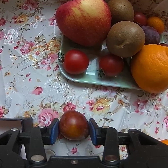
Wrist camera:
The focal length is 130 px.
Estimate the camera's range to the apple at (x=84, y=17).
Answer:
Around 4.9 inches
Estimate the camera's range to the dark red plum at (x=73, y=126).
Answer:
Around 5.0 inches
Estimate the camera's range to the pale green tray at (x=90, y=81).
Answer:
Around 6.7 inches
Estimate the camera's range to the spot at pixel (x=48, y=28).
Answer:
Around 7.5 inches
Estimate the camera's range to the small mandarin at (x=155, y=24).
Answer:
Around 7.1 inches
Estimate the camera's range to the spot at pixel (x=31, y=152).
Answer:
Around 2.4 inches
